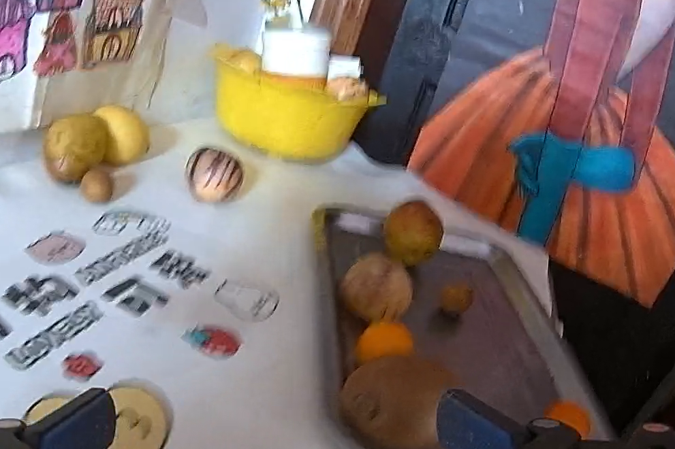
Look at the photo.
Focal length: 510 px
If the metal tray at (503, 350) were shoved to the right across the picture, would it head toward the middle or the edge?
the edge
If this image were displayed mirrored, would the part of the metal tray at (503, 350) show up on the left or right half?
left
